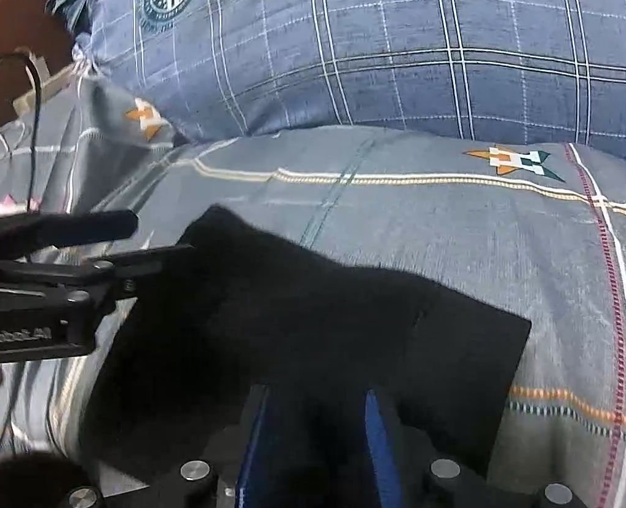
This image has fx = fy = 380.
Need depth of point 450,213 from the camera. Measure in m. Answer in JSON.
{"value_m": 0.284}
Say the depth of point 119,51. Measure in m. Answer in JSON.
{"value_m": 0.524}
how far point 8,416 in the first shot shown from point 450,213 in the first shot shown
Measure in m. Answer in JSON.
{"value_m": 0.423}
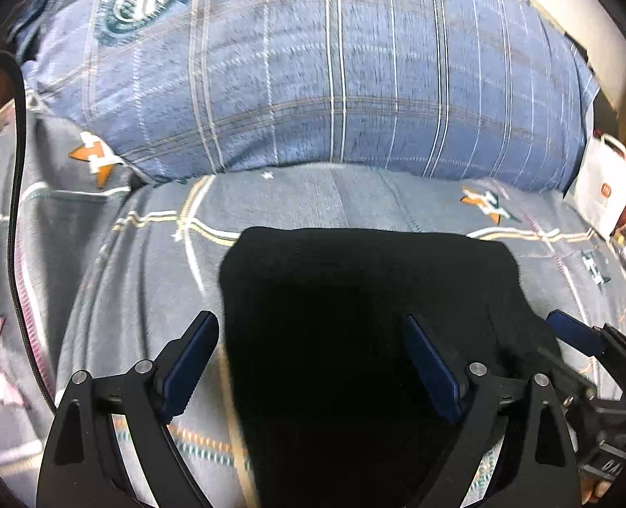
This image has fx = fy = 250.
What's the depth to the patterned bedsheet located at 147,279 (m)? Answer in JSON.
{"value_m": 0.177}
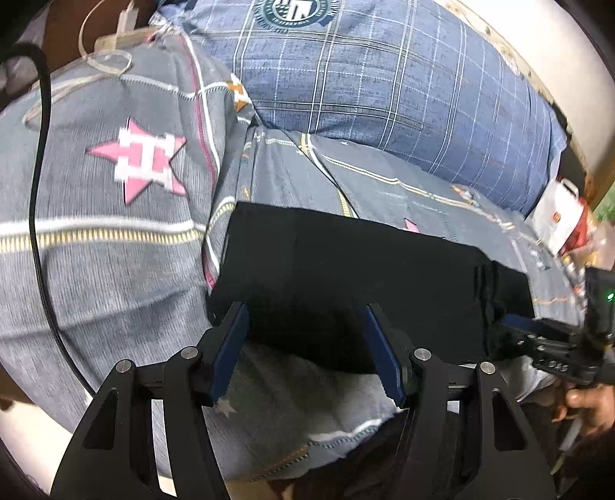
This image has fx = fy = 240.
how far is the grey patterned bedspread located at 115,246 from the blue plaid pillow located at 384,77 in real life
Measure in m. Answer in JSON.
{"value_m": 0.503}
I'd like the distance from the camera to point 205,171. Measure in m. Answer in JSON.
{"value_m": 0.207}
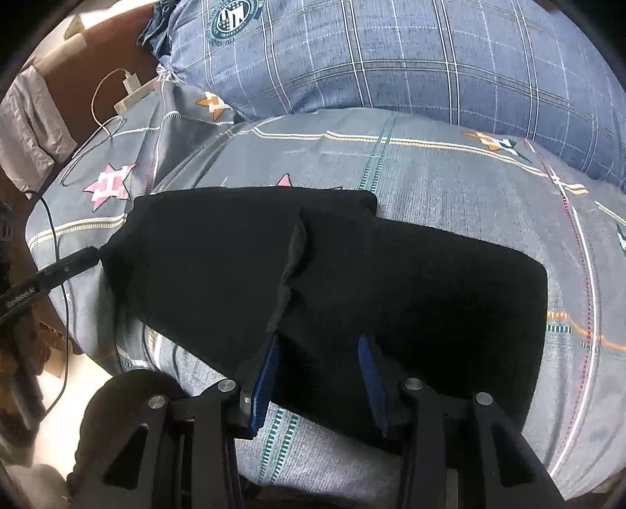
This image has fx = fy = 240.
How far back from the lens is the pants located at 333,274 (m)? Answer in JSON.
{"value_m": 0.135}
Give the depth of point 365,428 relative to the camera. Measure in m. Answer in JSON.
{"value_m": 0.104}
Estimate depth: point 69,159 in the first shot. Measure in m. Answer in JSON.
{"value_m": 0.443}
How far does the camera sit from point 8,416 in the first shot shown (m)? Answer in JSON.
{"value_m": 0.234}
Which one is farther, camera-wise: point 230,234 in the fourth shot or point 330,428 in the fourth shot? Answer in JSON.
{"value": "point 230,234 in the fourth shot"}
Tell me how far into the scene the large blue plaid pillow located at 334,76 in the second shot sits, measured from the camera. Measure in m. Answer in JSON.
{"value_m": 0.242}
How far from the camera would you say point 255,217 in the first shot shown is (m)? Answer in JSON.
{"value_m": 0.325}
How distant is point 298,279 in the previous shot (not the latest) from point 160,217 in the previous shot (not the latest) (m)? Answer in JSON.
{"value_m": 0.115}
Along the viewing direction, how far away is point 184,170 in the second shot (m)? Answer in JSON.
{"value_m": 0.284}
